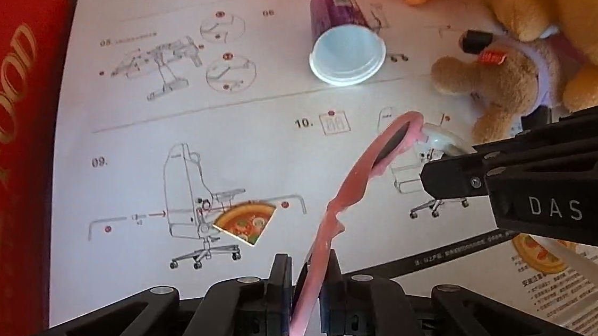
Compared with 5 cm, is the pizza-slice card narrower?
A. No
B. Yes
B
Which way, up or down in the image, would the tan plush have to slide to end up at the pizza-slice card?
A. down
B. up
A
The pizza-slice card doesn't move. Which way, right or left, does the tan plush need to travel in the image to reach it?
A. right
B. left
B
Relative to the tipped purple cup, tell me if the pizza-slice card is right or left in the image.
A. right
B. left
B
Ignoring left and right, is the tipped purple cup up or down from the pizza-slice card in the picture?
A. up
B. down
A
